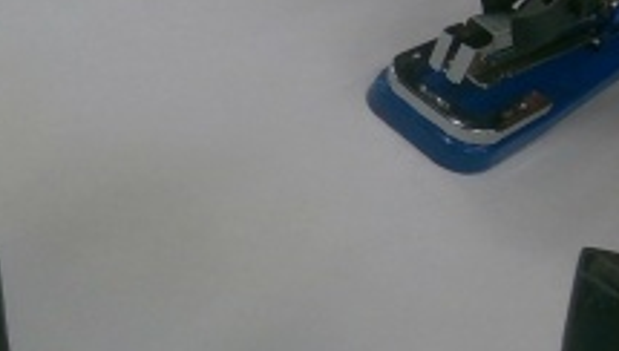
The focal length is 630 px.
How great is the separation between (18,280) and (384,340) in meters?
0.109

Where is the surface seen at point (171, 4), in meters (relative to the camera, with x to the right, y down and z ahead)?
(-0.064, -0.078, 0.289)

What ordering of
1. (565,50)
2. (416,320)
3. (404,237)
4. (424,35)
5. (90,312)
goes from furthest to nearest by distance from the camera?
1. (424,35)
2. (565,50)
3. (404,237)
4. (416,320)
5. (90,312)

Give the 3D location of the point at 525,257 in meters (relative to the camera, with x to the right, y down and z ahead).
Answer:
(0.072, 0.028, 0.221)

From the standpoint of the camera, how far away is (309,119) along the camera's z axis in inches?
9.84

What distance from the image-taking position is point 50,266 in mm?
178

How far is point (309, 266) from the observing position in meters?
0.199

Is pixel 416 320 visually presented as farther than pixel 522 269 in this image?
No

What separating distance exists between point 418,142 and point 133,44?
0.124m

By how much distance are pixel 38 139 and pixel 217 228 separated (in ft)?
0.241

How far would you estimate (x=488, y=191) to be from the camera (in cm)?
24.0

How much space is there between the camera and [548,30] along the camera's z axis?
243 mm

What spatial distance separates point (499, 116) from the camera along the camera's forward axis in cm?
24.6

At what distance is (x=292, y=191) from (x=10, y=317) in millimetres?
102

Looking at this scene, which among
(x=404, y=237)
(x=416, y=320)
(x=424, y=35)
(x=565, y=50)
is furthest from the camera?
(x=424, y=35)

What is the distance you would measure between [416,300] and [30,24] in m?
0.193

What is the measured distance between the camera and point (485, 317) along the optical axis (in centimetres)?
19.9

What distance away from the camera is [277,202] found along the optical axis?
215 millimetres

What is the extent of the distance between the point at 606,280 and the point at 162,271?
129mm

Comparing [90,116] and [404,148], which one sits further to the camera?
[404,148]

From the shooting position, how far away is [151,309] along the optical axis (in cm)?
17.6

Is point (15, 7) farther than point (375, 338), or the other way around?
point (15, 7)

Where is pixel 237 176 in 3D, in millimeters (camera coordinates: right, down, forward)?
(-26, 1, 220)
